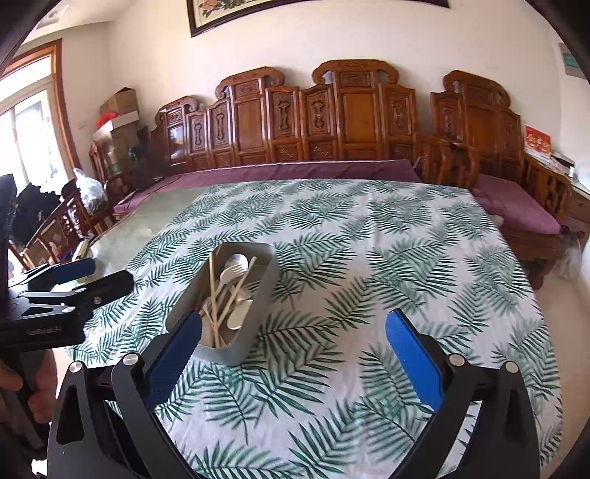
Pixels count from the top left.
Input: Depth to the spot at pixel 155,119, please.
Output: 150.7 centimeters
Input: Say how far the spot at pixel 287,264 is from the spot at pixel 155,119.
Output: 201.9 centimeters
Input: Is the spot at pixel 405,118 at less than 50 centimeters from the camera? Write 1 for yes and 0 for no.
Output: 0
